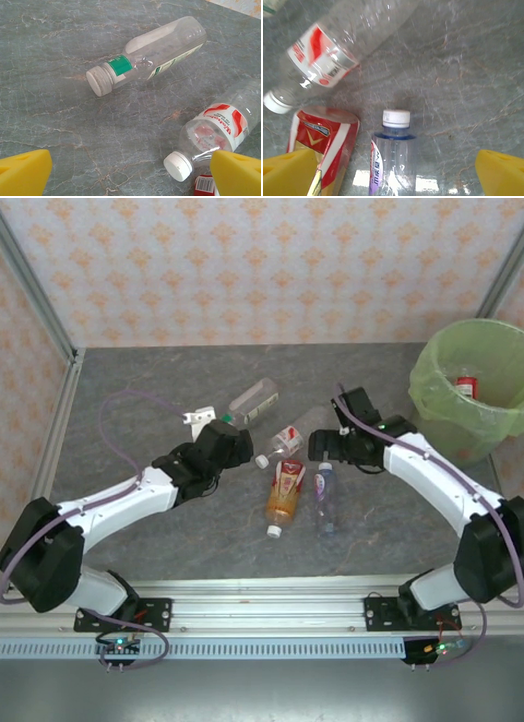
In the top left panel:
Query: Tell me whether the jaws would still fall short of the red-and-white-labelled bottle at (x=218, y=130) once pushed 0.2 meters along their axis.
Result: No.
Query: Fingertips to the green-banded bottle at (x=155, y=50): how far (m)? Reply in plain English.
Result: It measures 0.177 meters.
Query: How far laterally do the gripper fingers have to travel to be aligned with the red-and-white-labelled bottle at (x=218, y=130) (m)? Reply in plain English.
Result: Just about 0.111 meters to the right.
